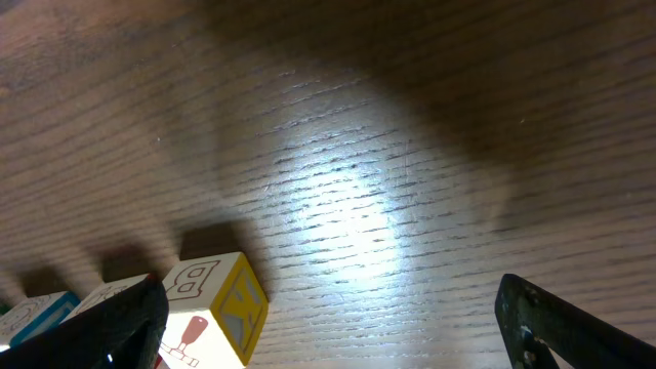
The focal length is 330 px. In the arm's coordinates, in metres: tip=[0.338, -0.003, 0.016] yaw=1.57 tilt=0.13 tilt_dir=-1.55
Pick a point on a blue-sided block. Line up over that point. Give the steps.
Blue-sided block: pixel (37, 314)
Going straight down, the gripper lands at: (335, 247)
Gap right in the image ~ -0.129 m
Gap up in the image ~ -0.042 m
Image right, in the arm's axes = (cos(yaw), sin(yaw)) = (cos(1.57), sin(1.57)) = (0.001, 1.000)
Image up, in the arm's axes = (-sin(yaw), cos(yaw)) = (-1.000, 0.001)
Move = gap right * image right + gap up * image up = -0.129 * (0.001, 1.000) + (-0.042) * (-1.000, 0.001) = (0.042, -0.129) m
Target = tip + move = (0.338, -0.003) + (0.042, -0.129) = (0.380, -0.132) m
Length of the move = sqrt(0.042**2 + (-0.129)**2) = 0.136 m
Lined up already (within 0.02 m)? 0.136 >= 0.02, so no
